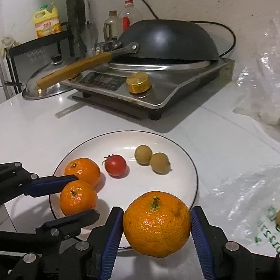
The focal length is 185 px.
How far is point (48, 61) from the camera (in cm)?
89.3
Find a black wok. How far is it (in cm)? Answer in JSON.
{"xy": [167, 43], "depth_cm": 36.3}
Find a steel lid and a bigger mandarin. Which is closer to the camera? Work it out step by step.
Steel lid: pixel (33, 91), depth ~ 51.4 cm
Bigger mandarin: pixel (155, 223), depth ~ 9.9 cm
Depths: 9.9 < 51.4
Closer: bigger mandarin
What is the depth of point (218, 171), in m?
0.26
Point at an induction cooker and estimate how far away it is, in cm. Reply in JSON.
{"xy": [160, 89], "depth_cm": 29.0}
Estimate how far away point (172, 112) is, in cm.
37.7
